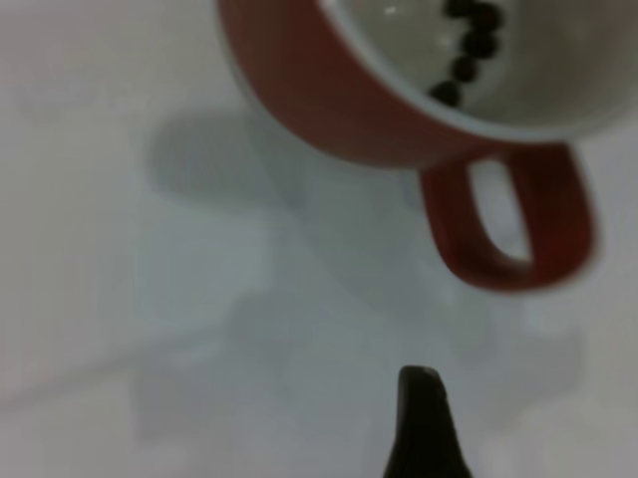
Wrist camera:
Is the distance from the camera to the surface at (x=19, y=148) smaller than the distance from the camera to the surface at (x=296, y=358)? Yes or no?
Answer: yes
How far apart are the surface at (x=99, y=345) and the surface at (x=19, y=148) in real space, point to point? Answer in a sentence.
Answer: From the surface at (x=99, y=345) to the surface at (x=19, y=148) it is 2.5 in.
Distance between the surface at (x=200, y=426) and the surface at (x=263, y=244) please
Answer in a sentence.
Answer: The vector from the surface at (x=200, y=426) to the surface at (x=263, y=244) has a length of 2.5 in.
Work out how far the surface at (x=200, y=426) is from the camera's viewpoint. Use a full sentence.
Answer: The distance from the camera to the surface at (x=200, y=426) comes out to 8.0 in.
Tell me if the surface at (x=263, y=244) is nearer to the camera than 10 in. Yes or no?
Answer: yes
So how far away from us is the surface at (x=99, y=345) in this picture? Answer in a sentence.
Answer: From the viewpoint of this photo, the surface at (x=99, y=345) is 7.6 in away.
